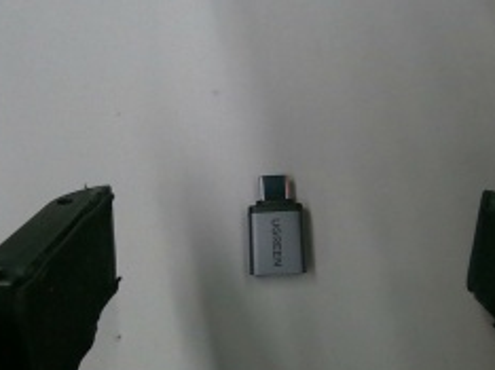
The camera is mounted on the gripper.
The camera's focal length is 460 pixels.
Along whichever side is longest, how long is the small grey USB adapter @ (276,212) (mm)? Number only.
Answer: 26
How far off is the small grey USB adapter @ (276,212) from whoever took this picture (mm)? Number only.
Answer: 122
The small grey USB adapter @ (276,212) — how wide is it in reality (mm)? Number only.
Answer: 13
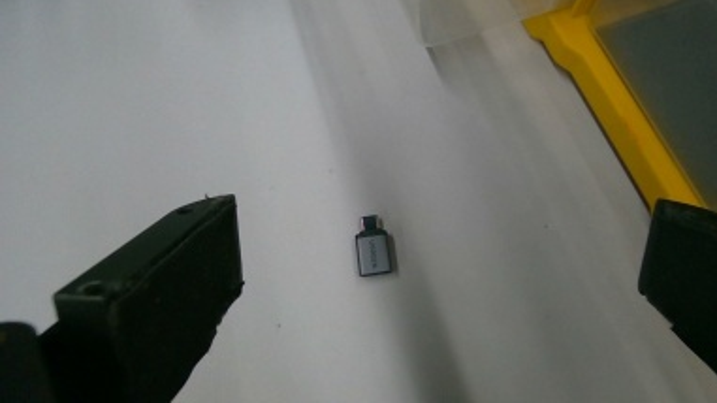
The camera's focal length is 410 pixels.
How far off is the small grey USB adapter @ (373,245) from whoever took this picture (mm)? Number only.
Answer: 181
